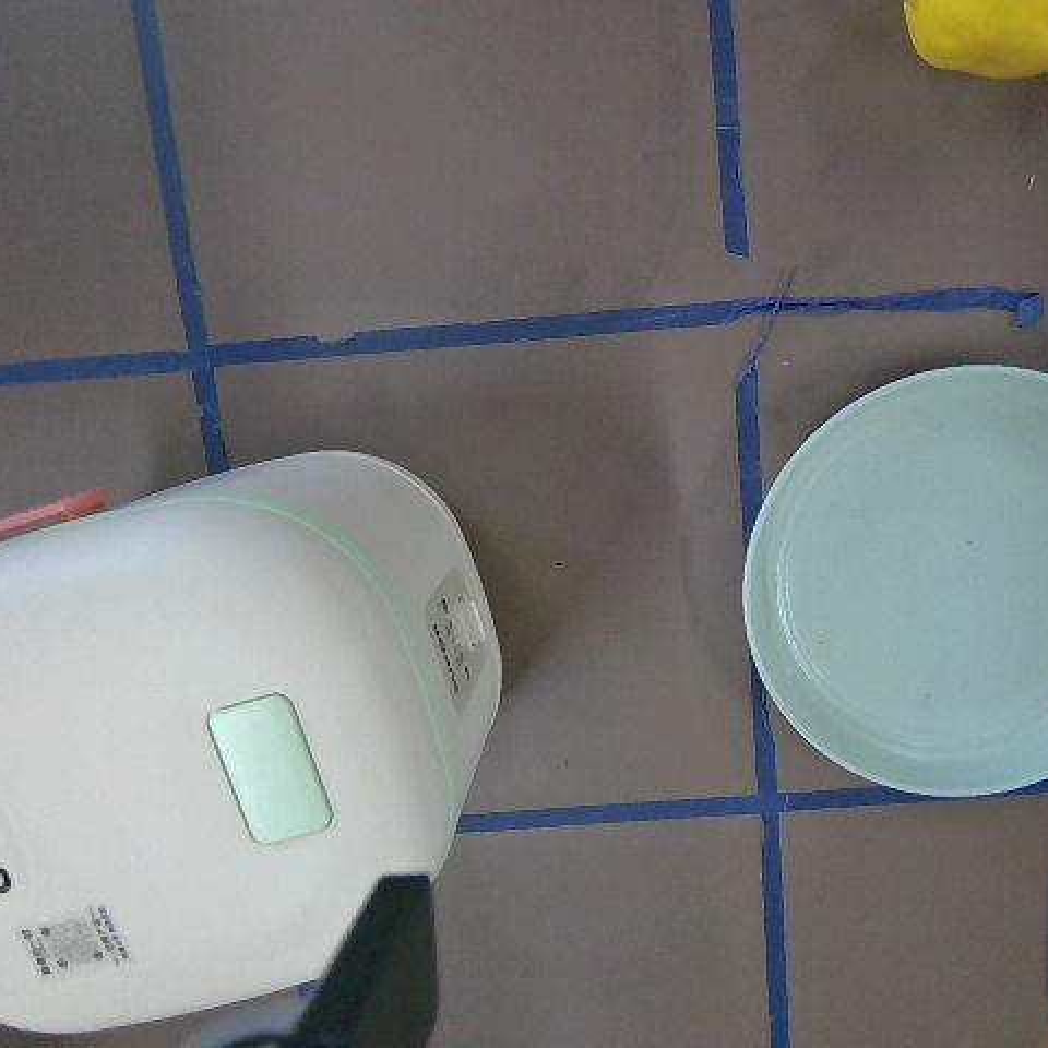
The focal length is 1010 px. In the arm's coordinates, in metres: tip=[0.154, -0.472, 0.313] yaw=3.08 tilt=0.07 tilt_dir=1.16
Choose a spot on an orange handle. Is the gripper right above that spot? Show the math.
Orange handle: at (84, 503)
Spot straight below the gripper: (702, 543)
Gap right in the image ≈ -0.203 m
Gap up in the image ≈ 0.043 m
Image right, in the arm's axes = (cos(yaw), sin(yaw)) = (cos(3.08), sin(3.08)) = (-0.998, 0.062)
Image up, in the arm's axes = (-sin(yaw), cos(yaw)) = (-0.062, -0.998)
Move = gap right * image right + gap up * image up = -0.203 * (-0.998, 0.062) + 0.043 * (-0.062, -0.998) = (0.200, -0.055) m
Goal = tip + move = (0.154, -0.472) + (0.200, -0.055) = (0.354, -0.527) m
Length of the move = sqrt(0.200^2 + (-0.055)^2) = 0.207 m
Lined up (within 0.02 m)? 0.207 >= 0.02, so no
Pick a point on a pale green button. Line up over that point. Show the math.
Pale green button: at (265, 752)
Spot straight below the gripper: (702, 543)
Gap right in the image ≈ -0.132 m
Gap up in the image ≈ -0.027 m
Image right, in the arm's axes = (cos(yaw), sin(yaw)) = (cos(3.08), sin(3.08)) = (-0.998, 0.062)
Image up, in the arm's axes = (-sin(yaw), cos(yaw)) = (-0.062, -0.998)
Move = gap right * image right + gap up * image up = -0.132 * (-0.998, 0.062) + (-0.027) * (-0.062, -0.998) = (0.133, 0.019) m
Goal = tip + move = (0.154, -0.472) + (0.133, 0.019) = (0.287, -0.453) m
Length of the move = sqrt(0.133^2 + 0.019^2) = 0.134 m
Already lined up (within 0.02 m)? 0.134 >= 0.02, so no
